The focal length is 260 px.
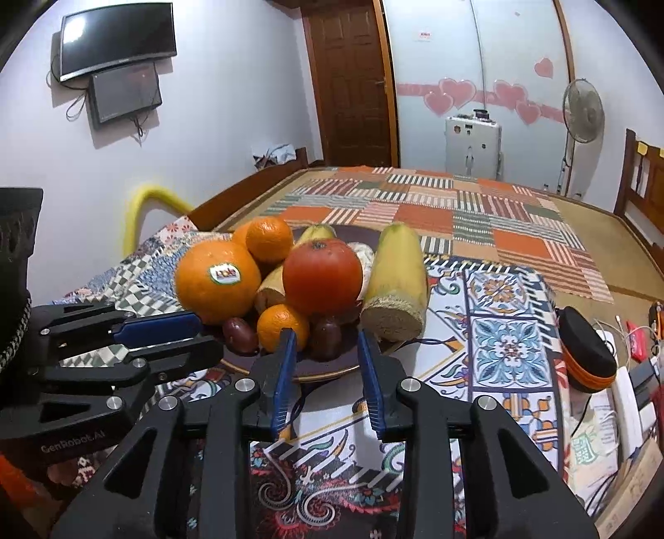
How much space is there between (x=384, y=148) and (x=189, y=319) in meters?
2.704

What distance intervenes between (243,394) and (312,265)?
85 millimetres

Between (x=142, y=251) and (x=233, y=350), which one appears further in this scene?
(x=142, y=251)

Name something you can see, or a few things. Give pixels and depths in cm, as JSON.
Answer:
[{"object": "dark red date", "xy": [240, 335], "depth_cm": 16.0}, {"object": "dark plate", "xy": [332, 371], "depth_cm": 13.5}, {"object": "red apple", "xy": [323, 276], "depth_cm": 14.1}]

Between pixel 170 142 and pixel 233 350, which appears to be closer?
pixel 233 350

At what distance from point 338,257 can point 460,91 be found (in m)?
2.054

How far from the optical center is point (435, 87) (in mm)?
1405

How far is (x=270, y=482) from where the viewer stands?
103 mm

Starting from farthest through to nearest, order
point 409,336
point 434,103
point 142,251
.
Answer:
point 434,103 > point 142,251 > point 409,336

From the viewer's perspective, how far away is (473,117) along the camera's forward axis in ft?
4.080

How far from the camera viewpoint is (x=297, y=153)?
131.0 centimetres

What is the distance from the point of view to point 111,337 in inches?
4.37

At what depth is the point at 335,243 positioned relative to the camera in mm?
152

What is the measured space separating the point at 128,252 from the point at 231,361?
4.255 ft

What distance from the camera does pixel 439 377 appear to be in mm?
147

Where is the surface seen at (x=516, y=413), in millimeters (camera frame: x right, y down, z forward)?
(120, 87, 110)

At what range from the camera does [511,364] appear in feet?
0.454

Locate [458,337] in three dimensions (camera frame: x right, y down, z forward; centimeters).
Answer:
(10.0, 4.7, 16.9)
